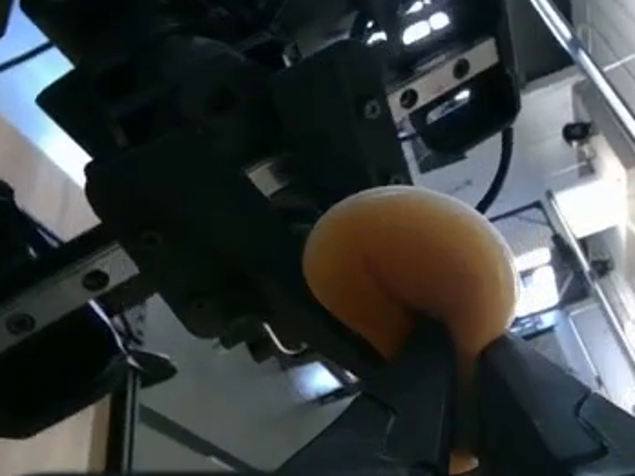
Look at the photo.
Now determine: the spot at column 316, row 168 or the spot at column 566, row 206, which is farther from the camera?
Between the spot at column 316, row 168 and the spot at column 566, row 206, the object deeper in the scene is the spot at column 566, row 206.
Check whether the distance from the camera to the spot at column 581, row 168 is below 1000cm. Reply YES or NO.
YES
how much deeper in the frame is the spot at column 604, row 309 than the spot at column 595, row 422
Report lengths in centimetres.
The camera's distance to the spot at column 604, row 309 is greater than its distance to the spot at column 595, row 422 by 490.3cm.
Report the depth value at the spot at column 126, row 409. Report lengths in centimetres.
The estimated depth of the spot at column 126, row 409 from the camera is 63.6cm.
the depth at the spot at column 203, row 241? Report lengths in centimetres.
The spot at column 203, row 241 is at a depth of 15.5cm.
